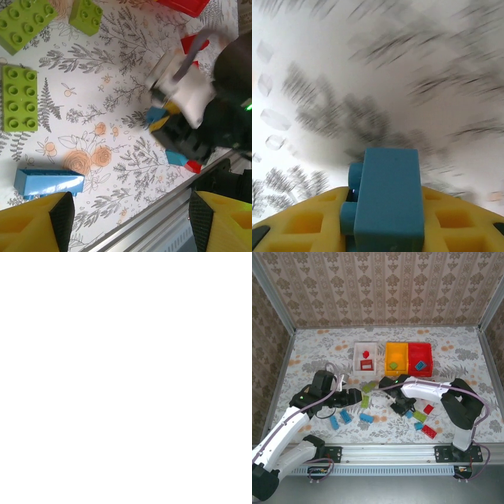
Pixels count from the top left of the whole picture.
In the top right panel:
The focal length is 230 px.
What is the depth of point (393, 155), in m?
0.084
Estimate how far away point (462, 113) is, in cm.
9.7
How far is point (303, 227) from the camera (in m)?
0.071
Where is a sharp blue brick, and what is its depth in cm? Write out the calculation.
Position in the image: (388, 199)
Endpoints: (358, 199), (421, 199)
Apparent size = 421 − 358 = 63 px
Real size ≈ 1.9 cm
Distance = focal length × real size / apparent size = 230 × 1.9 / 63 = 6.9 cm
